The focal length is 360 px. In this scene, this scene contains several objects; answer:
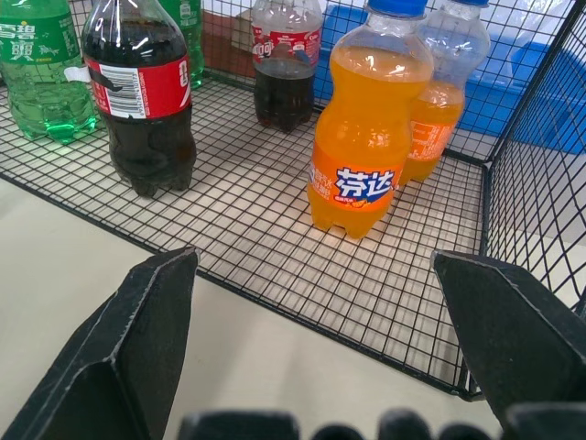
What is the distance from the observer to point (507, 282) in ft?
0.238

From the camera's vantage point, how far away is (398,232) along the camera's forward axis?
0.282 metres

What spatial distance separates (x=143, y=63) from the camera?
0.210m

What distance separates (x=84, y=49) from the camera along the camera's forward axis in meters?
0.210

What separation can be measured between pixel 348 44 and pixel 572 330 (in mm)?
182

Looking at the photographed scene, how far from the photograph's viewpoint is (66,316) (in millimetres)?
198

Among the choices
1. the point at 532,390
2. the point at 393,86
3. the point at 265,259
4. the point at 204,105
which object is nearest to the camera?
the point at 532,390

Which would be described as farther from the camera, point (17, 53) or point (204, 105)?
point (204, 105)

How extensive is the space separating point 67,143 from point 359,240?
0.870ft

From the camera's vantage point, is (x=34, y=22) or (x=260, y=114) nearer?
(x=34, y=22)

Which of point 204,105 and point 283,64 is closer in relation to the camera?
point 283,64

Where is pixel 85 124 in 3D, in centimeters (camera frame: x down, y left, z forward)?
(-8.6, 18.3, 32.2)

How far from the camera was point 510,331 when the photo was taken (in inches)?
2.80

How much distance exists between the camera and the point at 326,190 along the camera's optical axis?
241mm

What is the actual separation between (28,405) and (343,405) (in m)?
0.158

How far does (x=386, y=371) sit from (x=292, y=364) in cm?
5.1

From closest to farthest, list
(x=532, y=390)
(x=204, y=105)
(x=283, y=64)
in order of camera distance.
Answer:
(x=532, y=390) < (x=283, y=64) < (x=204, y=105)

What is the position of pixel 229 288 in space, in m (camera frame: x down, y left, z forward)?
(0.042, 0.037, 0.221)

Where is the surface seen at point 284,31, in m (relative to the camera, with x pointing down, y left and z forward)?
(-0.161, 0.004, 0.307)

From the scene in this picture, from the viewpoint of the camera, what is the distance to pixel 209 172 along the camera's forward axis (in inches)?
12.19

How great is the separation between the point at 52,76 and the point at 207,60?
0.706 ft

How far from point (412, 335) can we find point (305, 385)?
71 mm

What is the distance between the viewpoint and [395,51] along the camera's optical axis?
0.190 meters
